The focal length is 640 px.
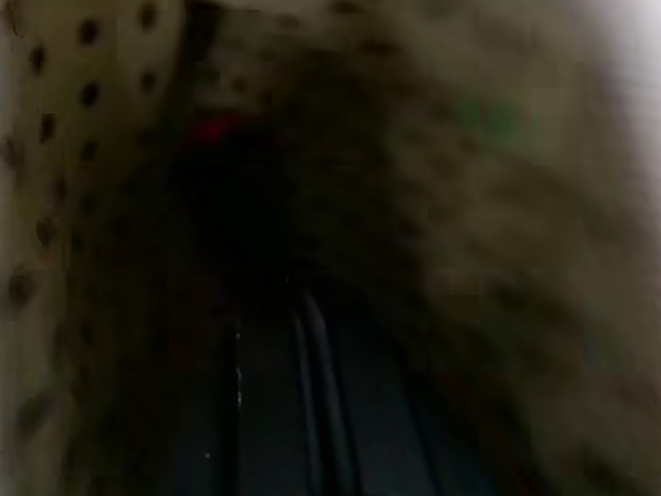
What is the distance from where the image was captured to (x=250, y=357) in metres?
0.068

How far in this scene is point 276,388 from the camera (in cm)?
6.6

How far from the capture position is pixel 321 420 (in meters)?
0.064

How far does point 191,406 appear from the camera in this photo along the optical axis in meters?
0.062

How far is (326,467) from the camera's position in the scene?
0.061 metres

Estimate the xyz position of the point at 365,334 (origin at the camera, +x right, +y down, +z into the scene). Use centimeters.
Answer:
(0.4, 1.0, 7.3)

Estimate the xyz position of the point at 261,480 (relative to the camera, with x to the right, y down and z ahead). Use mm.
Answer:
(-6, 21, 58)

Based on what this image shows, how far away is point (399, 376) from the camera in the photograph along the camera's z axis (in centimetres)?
6.8

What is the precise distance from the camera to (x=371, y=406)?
65 mm

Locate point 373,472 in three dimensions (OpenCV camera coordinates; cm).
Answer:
(0.4, 2.1, 6.0)

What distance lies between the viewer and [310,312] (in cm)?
7.5

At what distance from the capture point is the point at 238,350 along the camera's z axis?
0.068 m
